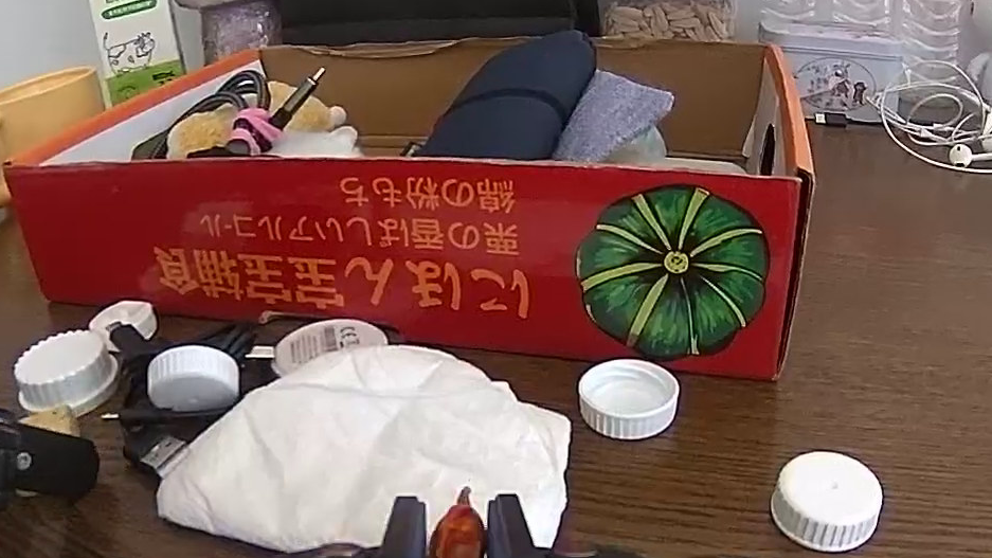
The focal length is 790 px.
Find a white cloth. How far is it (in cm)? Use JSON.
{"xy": [308, 465], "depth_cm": 21.3}
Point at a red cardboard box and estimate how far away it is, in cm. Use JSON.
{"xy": [567, 259], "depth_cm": 24.3}
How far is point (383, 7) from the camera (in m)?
0.603
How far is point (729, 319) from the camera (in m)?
0.235
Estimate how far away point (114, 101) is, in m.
0.652
